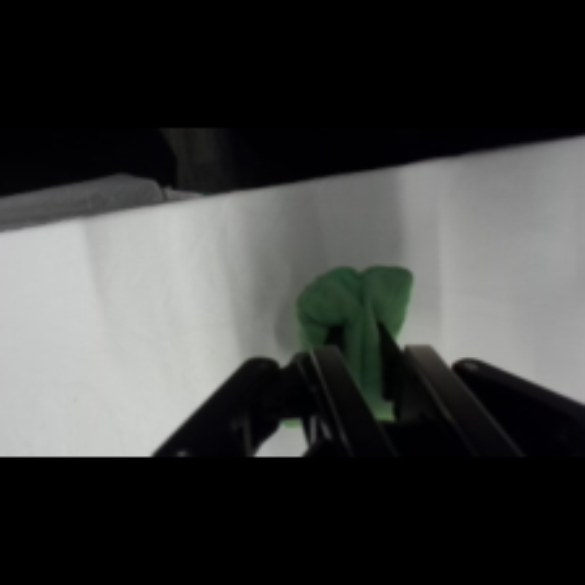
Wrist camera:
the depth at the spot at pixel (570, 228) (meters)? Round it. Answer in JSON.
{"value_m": 0.20}
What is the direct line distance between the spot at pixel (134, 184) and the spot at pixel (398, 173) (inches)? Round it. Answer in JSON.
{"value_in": 25}
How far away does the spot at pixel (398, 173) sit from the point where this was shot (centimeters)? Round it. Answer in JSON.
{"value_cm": 20}
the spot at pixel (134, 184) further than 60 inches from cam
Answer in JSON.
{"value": false}
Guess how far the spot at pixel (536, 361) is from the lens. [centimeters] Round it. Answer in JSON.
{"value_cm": 21}
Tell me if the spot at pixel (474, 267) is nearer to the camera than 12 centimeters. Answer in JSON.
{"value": false}
